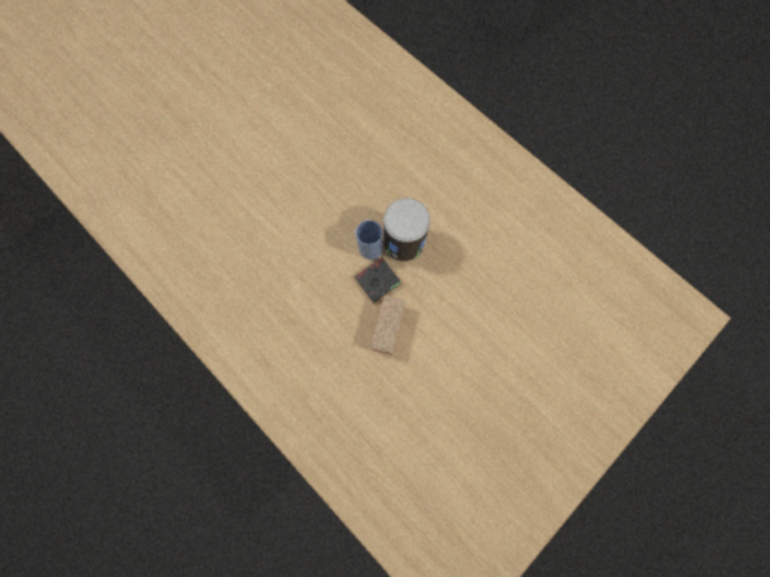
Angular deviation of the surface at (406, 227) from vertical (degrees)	90
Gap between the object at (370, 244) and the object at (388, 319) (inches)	3.1
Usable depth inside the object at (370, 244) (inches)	2.9
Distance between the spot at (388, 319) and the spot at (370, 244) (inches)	6.0
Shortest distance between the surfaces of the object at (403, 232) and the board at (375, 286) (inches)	0.5
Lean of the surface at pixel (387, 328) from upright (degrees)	90
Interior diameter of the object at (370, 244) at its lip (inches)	1.6
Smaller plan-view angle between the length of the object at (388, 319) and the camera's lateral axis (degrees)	76
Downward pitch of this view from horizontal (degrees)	76
